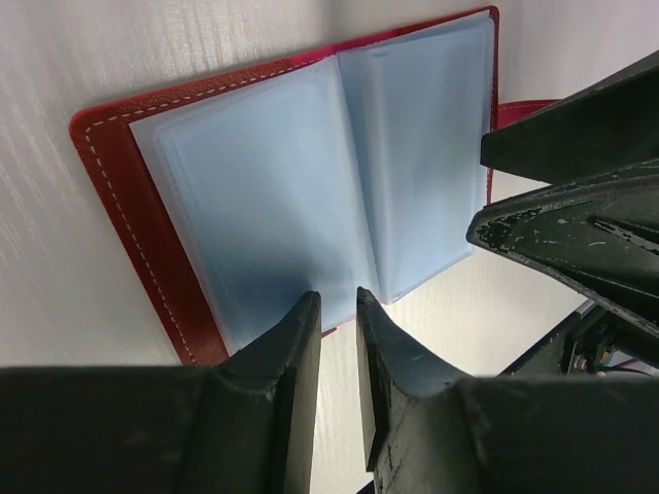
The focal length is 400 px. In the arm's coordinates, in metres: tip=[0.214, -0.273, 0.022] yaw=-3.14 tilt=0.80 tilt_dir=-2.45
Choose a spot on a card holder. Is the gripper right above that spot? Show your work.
Card holder: at (113, 185)
Where the gripper would land: (333, 297)
Error right in the image ≈ -0.064 m
Error up in the image ≈ 0.052 m
Image right, in the arm's axes = (cos(yaw), sin(yaw)) = (cos(-3.14), sin(-3.14)) = (-1.000, -0.002)
Image up, in the arm's axes = (-sin(yaw), cos(yaw)) = (0.002, -1.000)
Move = error right × image right + error up × image up = -0.064 × (-1.000, -0.002) + 0.052 × (0.002, -1.000) = (0.064, -0.052) m
Target = tip + move = (0.214, -0.273) + (0.064, -0.052) = (0.278, -0.325) m
Distance to move = √(0.064² + (-0.052)²) = 0.082 m
Lined up (within 0.02 m)? 0.082 ≥ 0.02, so no
